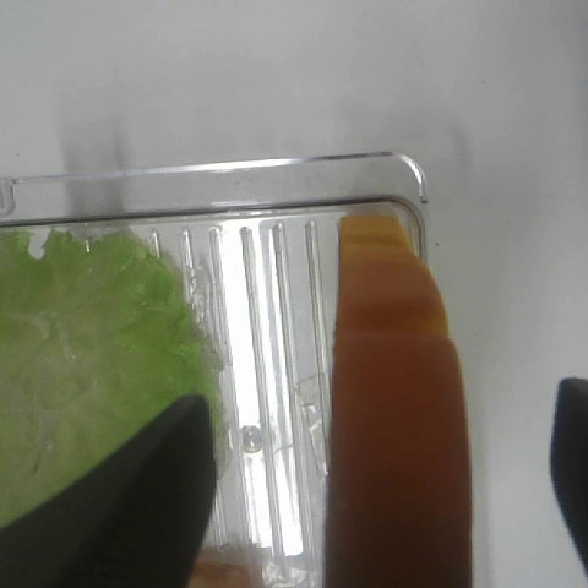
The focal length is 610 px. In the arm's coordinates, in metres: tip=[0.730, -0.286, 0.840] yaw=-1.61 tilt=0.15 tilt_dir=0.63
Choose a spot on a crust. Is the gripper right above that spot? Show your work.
Crust: pixel (391, 429)
Going straight down, the gripper lands at: (391, 293)
Error right in the picture ≈ 0.004 m
Error up in the picture ≈ 0.019 m (measured parallel to the ground, though from here the point appears below the landing spot)
Picture right, in the arm's axes = (cos(yaw), sin(yaw)) = (cos(-1.61), sin(-1.61)) = (-0.039, -0.999)
Picture up, in the arm's axes = (-sin(yaw), cos(yaw)) = (0.999, -0.039)
Move = error right · picture right + error up · picture up = 0.004 · (-0.039, -0.999) + 0.019 · (0.999, -0.039) = (0.019, -0.005) m
New position = tip + move = (0.730, -0.286) + (0.019, -0.005) = (0.749, -0.291) m
Length of the move = √(0.019² + (-0.005)²) = 0.01965 m
Lined up (within 0.02 m)? 0.01965 < 0.02, so yes
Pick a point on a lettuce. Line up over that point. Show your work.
Lettuce: pixel (79, 368)
Going straight down, the gripper lands at: (391, 293)
Error right in the picture ≈ -0.097 m
Error up in the picture ≈ -0.019 m
Picture right, in the arm's axes = (cos(yaw), sin(yaw)) = (cos(-1.61), sin(-1.61)) = (-0.039, -0.999)
Picture up, in the arm's axes = (-sin(yaw), cos(yaw)) = (0.999, -0.039)
Move = error right · picture right + error up · picture up = -0.097 · (-0.039, -0.999) + (-0.019) · (0.999, -0.039) = (-0.015, 0.098) m
New position = tip + move = (0.730, -0.286) + (-0.015, 0.098) = (0.715, -0.188) m
Length of the move = √((-0.015)² + 0.098²) = 0.099 m
Already lined up (within 0.02 m)? 0.099 ≥ 0.02, so no
